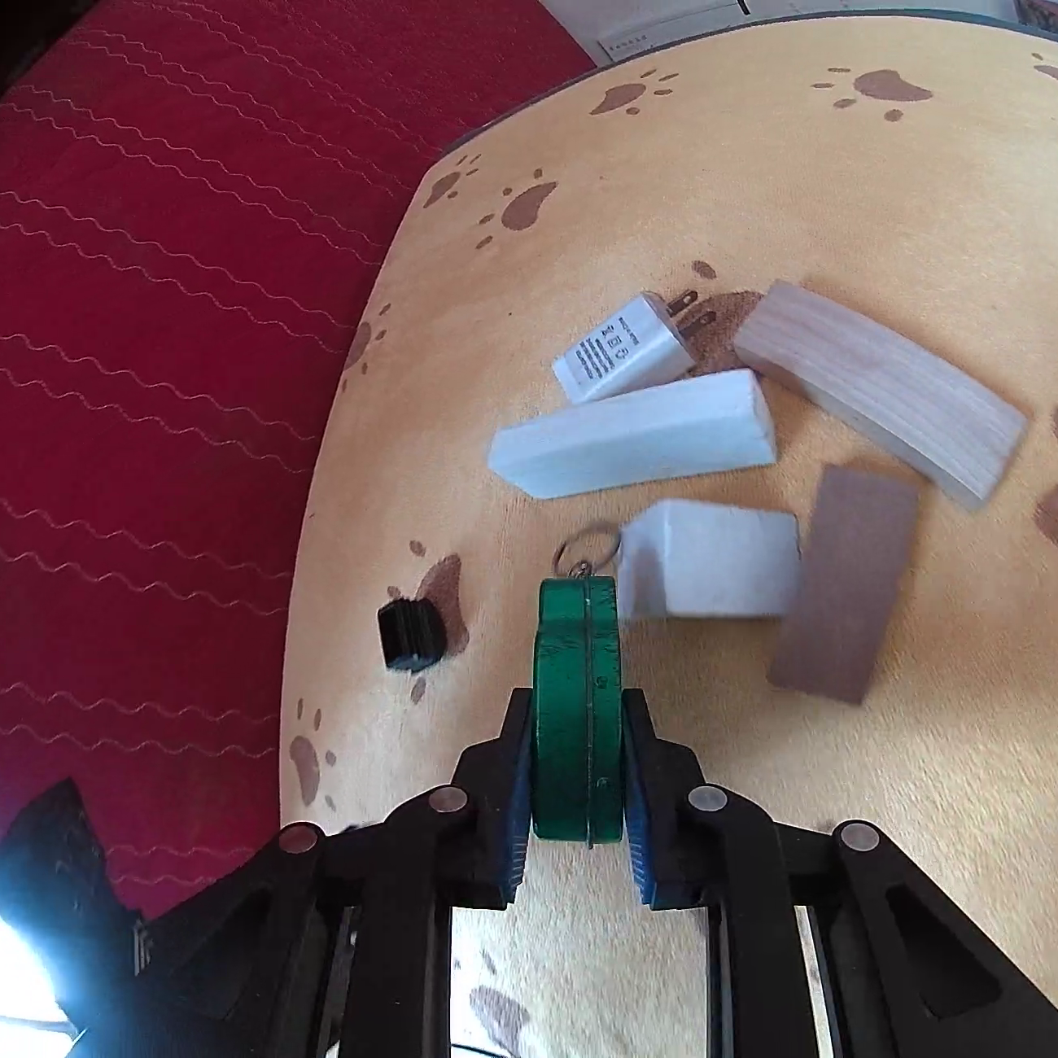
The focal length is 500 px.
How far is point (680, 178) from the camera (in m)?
0.178
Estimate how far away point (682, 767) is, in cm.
8.8
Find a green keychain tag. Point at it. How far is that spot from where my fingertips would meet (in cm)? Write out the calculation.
Where the fingertips would meet: at (586, 711), depth ≈ 12.9 cm
Green keychain tag: at (579, 701), depth ≈ 10.3 cm
Forward = object depth − fingertip depth = 10.3 − 12.9 = -2.6 cm
Right of the fingertips ≈ -0.2 cm
Down from the fingertips ≈ -1.0 cm
Straight-line distance = √(forward² + right² + down²) = √((-2.6)² + (-0.2)² + (-1.0)²) = 2.8 cm
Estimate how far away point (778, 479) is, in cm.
14.1
